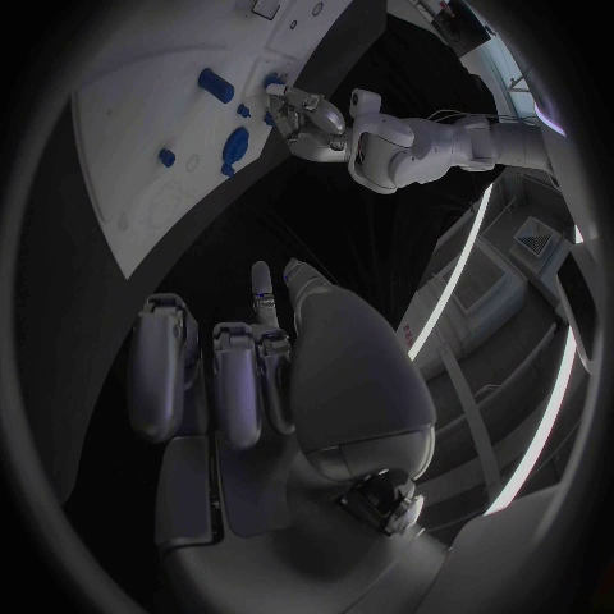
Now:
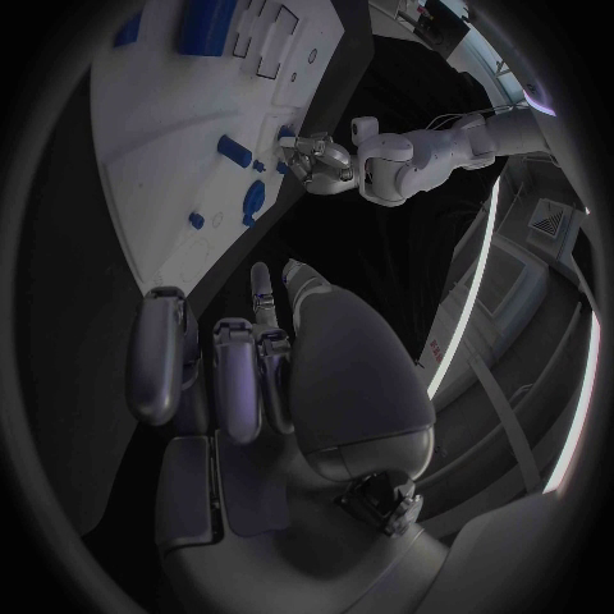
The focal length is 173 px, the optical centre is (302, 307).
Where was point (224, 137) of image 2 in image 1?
[207, 70]
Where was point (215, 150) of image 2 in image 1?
[195, 83]
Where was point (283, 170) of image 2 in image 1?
[270, 122]
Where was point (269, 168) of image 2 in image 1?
[255, 115]
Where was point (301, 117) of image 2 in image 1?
[296, 69]
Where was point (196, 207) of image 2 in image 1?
[168, 143]
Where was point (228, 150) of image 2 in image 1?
[210, 84]
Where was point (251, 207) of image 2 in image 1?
[231, 156]
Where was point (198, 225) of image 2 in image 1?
[168, 163]
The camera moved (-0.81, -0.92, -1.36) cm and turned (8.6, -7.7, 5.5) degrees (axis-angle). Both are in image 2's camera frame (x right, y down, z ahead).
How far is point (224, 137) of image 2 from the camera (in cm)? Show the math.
Same point in image 1: (207, 70)
Lens distortion: too large to triangulate
Depth ≈ 13.2 cm
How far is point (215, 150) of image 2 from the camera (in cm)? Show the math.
Same point in image 1: (195, 83)
Lens distortion: too large to triangulate
Depth ≈ 13.6 cm
